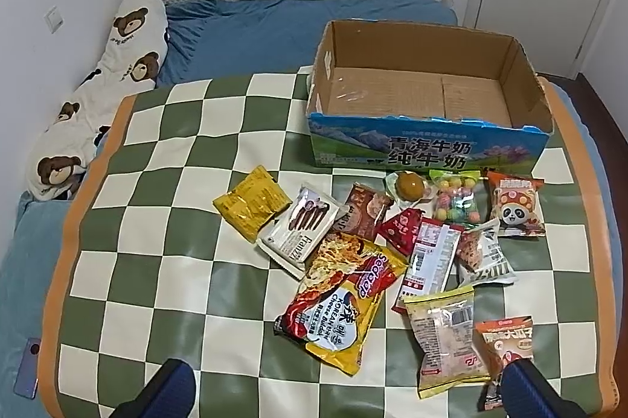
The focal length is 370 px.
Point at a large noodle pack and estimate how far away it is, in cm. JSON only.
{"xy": [339, 302], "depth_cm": 44.7}
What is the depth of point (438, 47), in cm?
56.6
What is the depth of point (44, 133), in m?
0.880
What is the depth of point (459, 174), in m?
0.519
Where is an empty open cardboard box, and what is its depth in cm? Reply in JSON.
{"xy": [430, 97], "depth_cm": 59.7}
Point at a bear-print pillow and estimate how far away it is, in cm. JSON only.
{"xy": [104, 97], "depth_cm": 101.4}
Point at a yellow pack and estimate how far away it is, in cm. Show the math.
Position in the image: (252, 202)
Edge pixels: (230, 224), (279, 185)
Size in pixels = sqrt((279 - 230)**2 + (224 - 185)**2) = 63 px
Physical size ~ 8.7 cm
Depth = focal length * physical size / size in pixels = 370 * 8.7 / 63 = 51.1 cm
